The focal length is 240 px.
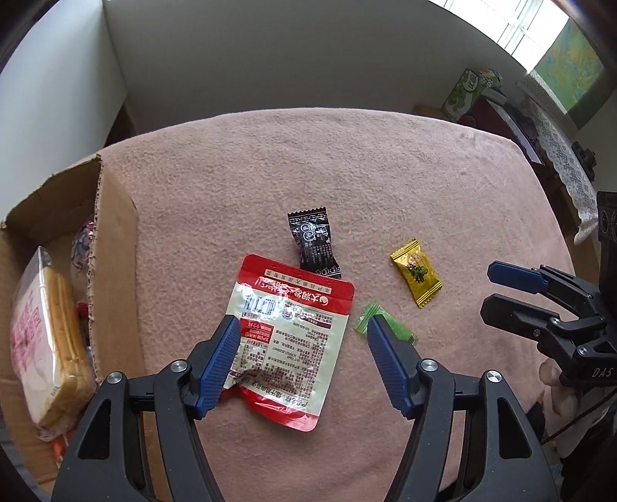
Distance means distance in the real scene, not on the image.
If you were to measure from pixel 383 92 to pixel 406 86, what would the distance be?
0.095m

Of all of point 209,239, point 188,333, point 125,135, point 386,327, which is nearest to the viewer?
point 386,327

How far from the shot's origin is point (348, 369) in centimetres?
14.2

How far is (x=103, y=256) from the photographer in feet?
0.307

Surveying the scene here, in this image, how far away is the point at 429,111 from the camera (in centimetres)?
71.4

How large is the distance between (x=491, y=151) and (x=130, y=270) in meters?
0.490

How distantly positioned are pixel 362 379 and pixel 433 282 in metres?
0.093

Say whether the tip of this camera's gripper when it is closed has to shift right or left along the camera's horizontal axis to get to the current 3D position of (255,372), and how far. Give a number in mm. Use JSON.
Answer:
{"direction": "left", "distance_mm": 29}

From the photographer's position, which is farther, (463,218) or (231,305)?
(463,218)

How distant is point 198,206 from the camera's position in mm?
167

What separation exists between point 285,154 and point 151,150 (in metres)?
0.134

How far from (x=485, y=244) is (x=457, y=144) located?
0.502ft

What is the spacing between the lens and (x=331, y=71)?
0.540m

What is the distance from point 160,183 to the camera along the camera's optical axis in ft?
0.560

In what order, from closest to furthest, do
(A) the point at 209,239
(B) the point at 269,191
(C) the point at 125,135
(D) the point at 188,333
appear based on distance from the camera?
(D) the point at 188,333, (A) the point at 209,239, (B) the point at 269,191, (C) the point at 125,135

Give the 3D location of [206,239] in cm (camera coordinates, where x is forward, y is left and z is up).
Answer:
(16.0, 7.0, 1.2)

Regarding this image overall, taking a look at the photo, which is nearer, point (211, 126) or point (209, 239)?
point (209, 239)

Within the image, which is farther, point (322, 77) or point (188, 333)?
point (322, 77)

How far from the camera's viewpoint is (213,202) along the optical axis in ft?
0.558

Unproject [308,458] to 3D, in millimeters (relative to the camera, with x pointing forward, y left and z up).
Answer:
(116, -3, -134)

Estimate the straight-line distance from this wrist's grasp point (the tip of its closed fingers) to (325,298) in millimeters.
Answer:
27

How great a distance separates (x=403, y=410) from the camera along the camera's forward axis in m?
0.063

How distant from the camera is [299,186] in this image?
0.609ft

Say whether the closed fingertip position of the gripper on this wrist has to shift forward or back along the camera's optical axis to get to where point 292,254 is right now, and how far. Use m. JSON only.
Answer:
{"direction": "forward", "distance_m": 0.035}

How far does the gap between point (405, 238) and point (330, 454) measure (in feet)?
0.575

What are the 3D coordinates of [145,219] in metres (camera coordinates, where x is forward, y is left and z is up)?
(0.158, 0.127, 0.029)

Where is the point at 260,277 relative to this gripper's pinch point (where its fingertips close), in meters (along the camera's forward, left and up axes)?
(0.023, 0.028, 0.021)
